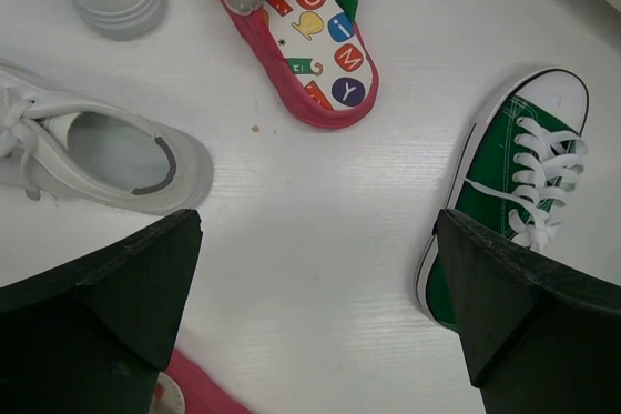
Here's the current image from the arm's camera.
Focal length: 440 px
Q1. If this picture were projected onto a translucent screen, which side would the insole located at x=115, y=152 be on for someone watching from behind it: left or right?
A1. right

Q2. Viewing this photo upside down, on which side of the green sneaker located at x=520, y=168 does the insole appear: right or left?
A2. right

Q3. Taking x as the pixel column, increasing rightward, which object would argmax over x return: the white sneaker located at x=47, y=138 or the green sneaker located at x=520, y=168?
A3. the green sneaker

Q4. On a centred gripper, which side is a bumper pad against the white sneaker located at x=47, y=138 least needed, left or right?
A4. right

